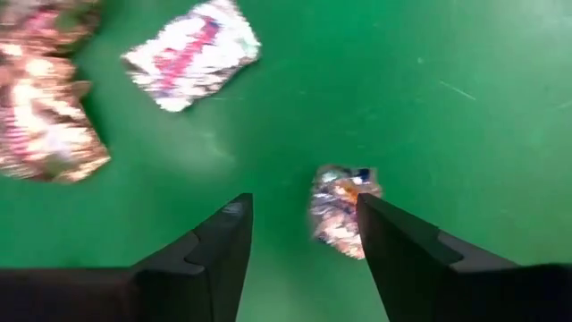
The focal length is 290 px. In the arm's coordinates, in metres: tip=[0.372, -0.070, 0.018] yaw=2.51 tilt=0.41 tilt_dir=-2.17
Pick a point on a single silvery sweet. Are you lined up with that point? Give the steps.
Single silvery sweet: pixel (340, 208)
Going straight down, the gripper lands at: (309, 205)
Offset right in the picture ~ 0.013 m
Offset up in the picture ~ -0.001 m
Picture right, in the arm's axes = (cos(yaw), sin(yaw)) = (cos(2.51), sin(2.51)) = (-0.807, 0.590)
Picture up, in the arm's axes = (-sin(yaw), cos(yaw)) = (-0.590, -0.807)
Move = offset right * picture right + offset up * picture up = 0.013 * (-0.807, 0.590) + (-0.001) * (-0.590, -0.807) = (-0.010, 0.008) m
Goal = tip + move = (0.372, -0.070) + (-0.010, 0.008) = (0.362, -0.062) m
Distance to move = sqrt((-0.010)**2 + 0.008**2) = 0.013 m
Lined up (within 0.02 m)? 0.013 < 0.02, so yes
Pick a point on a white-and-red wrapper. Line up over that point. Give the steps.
White-and-red wrapper: pixel (193, 54)
Going straight down, the gripper lands at: (309, 205)
Offset right in the picture ~ -0.049 m
Offset up in the picture ~ 0.064 m
Picture right, in the arm's axes = (cos(yaw), sin(yaw)) = (cos(2.51), sin(2.51)) = (-0.807, 0.590)
Picture up, in the arm's axes = (-sin(yaw), cos(yaw)) = (-0.590, -0.807)
Move = offset right * picture right + offset up * picture up = -0.049 * (-0.807, 0.590) + 0.064 * (-0.590, -0.807) = (0.002, -0.081) m
Goal = tip + move = (0.372, -0.070) + (0.002, -0.081) = (0.374, -0.151) m
Distance to move = sqrt(0.002**2 + (-0.081)**2) = 0.081 m
Lined up already (within 0.02 m)? 0.081 >= 0.02, so no
